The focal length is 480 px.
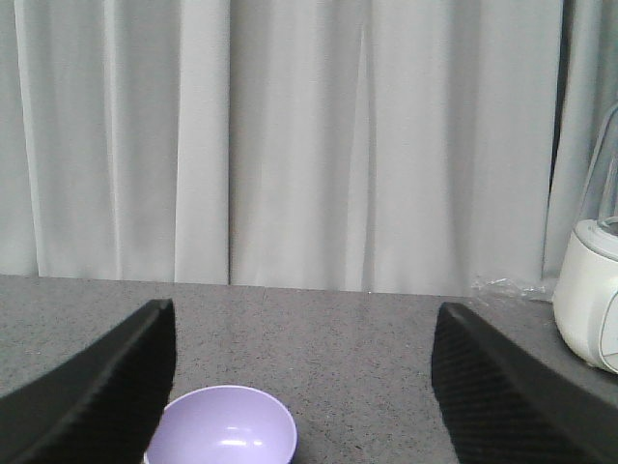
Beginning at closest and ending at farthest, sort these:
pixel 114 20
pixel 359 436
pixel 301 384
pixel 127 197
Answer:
pixel 359 436, pixel 301 384, pixel 114 20, pixel 127 197

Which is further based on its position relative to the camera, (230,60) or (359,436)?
(230,60)

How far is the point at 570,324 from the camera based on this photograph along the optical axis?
26.45 inches

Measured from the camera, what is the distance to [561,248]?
829 millimetres

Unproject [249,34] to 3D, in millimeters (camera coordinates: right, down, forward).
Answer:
(-93, -284, 756)

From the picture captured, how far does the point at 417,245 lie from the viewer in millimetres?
844

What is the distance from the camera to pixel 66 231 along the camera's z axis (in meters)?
0.820

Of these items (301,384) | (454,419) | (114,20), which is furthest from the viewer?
(114,20)

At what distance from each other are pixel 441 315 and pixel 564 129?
2.479 ft

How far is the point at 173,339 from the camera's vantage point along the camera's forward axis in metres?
0.115

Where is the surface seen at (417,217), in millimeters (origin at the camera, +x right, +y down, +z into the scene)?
(188, 4, 831)

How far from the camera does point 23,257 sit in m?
0.835

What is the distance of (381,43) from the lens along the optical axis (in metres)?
0.752

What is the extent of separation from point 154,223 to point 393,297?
0.432 m

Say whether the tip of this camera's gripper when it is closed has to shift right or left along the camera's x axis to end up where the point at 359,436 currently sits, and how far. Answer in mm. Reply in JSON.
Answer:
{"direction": "right", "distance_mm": 54}

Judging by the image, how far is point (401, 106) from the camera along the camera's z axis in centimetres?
77.5

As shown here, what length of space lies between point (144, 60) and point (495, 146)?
580 mm

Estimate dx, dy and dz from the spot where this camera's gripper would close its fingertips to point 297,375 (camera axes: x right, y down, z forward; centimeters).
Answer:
(-1.4, 17.3, 49.0)

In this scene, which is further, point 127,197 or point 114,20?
point 127,197

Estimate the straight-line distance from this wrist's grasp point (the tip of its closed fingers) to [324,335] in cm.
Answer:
60.2

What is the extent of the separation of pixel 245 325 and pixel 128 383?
0.644m

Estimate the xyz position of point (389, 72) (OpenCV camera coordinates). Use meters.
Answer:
(0.128, -0.227, 0.762)

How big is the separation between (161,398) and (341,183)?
71.8 centimetres

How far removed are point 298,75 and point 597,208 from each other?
1.679ft

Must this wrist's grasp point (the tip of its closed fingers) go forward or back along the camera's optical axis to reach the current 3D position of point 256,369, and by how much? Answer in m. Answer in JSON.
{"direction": "forward", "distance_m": 0.496}

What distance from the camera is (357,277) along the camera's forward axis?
0.854 metres
